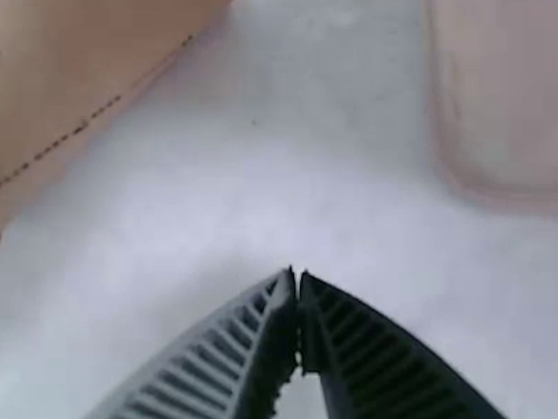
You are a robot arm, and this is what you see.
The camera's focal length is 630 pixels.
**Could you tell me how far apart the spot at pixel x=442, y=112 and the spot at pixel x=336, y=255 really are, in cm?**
about 5.1 cm

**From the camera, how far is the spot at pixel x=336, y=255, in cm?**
about 18.1 cm

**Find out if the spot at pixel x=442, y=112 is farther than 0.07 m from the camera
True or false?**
true

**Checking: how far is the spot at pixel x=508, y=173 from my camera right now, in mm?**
about 173 mm

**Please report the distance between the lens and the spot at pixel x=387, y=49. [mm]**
about 186 mm

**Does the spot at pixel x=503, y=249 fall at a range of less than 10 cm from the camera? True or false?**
false

